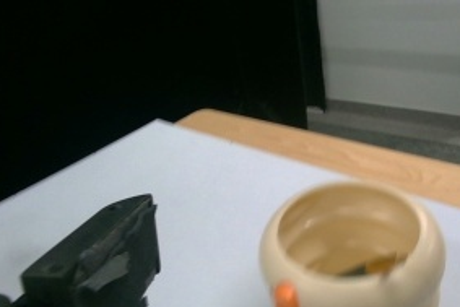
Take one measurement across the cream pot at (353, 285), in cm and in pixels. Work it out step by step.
Physical span ≈ 8.8 cm
Edge pixels: (267, 285), (439, 285)
Apparent span = 439 − 267 = 172 px
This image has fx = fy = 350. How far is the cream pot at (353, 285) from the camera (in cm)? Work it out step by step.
Distance = focal length × physical span ÷ apparent span = 350 × 8.8 ÷ 172 = 17.9 cm
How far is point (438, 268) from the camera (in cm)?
17.9
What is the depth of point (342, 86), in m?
1.91
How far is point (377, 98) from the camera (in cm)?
182.7
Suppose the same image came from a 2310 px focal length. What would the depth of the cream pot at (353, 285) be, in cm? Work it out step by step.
Distance = focal length × physical span ÷ apparent span = 2310 × 8.8 ÷ 172 = 118.2 cm
